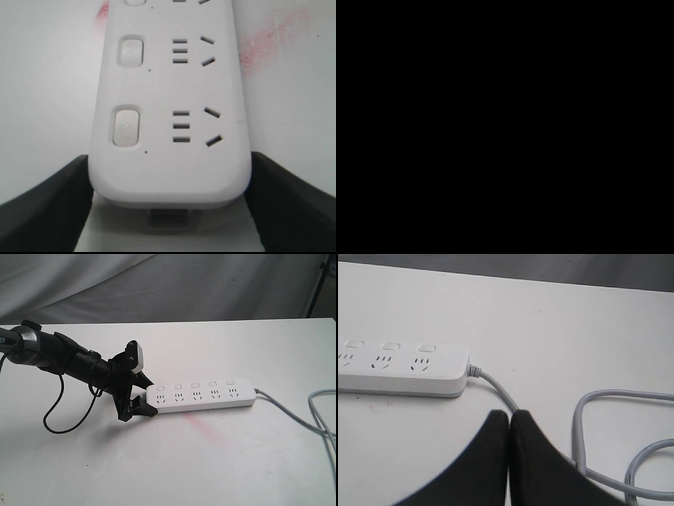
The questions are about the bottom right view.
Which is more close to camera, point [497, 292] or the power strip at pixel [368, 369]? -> The power strip at pixel [368, 369].
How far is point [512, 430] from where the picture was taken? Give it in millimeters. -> 102 millimeters.
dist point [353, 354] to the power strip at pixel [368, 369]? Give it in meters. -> 0.035 meters.
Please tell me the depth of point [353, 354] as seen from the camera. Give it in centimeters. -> 40.2 centimeters.
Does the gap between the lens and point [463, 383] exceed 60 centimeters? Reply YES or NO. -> NO.
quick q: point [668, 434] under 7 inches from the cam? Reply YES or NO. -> NO.
